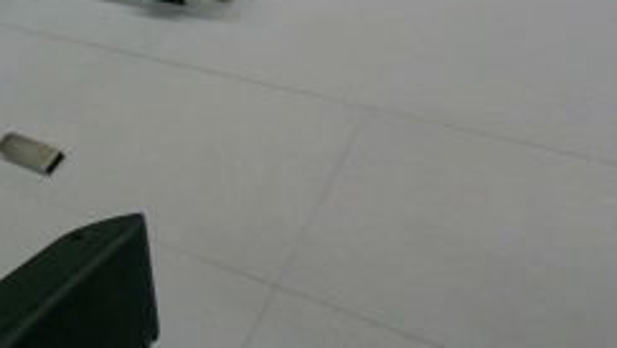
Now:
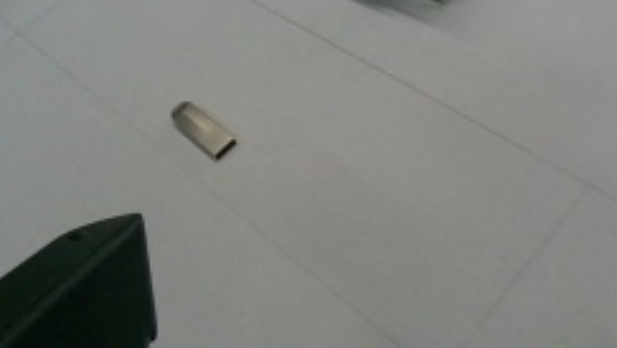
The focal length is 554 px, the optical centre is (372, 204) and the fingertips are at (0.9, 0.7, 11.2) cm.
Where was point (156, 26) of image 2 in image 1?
out of view
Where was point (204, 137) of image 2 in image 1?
[31, 159]
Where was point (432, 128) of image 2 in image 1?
[236, 99]
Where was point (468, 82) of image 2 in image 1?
[260, 57]
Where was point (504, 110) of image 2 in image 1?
[292, 71]
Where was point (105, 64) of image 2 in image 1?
out of view
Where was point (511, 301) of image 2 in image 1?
[323, 209]
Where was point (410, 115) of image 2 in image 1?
[215, 94]
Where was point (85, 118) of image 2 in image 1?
out of view
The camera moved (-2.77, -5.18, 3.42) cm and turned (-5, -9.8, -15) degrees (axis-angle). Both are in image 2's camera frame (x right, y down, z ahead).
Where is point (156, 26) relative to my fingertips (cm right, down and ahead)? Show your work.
Match in image 1: out of view, so can't triangulate
Estimated depth ~ 29.7 cm
Right of the camera = (x - centre x) * depth / focal length = (156 - 372) * 29.7 / 554 = -11.6 cm
Down from the camera = (y - centre y) * depth / focal length = (26 - 204) * 29.7 / 554 = -9.5 cm
From the fingertips = (right, down, depth) - fingertips = (-11.6, -9.5, 29.7) - (0.9, 0.7, 11.2) = (-12.5, -10.2, 18.5) cm
Between the fingers? no
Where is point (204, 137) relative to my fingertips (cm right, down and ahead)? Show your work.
Match in image 1: (31, 159)
Lens distortion: small
Corrected for the turn = (31, 159) rotated by (5, 9.8, 15) degrees = (172, 46)
Parallax in y = 46 - 137 = -91 px
Pixels from centre = 46 - 204 = -158 px
Depth = (focal length * move down - pixels from centre * move ahead) / parallax = (554 * (-5.18) - (-158) * 3.42) / (-91) = (-2869.72 - (-540.36)) / (-91) = -2329.36 / (-91) = 25.6 cm
Right of the camera = (x - centre x) * depth / focal length = (204 - 372) * 25.6 / 554 = -7.8 cm
Down from the camera = (y - centre y) * depth / focal length = (137 - 204) * 25.6 / 554 = -3.1 cm
From the fingertips = (right, down, depth) - fingertips = (-7.8, -3.1, 25.6) - (0.9, 0.7, 11.2) = (-8.7, -3.8, 14.4) cm
Between the fingers? no
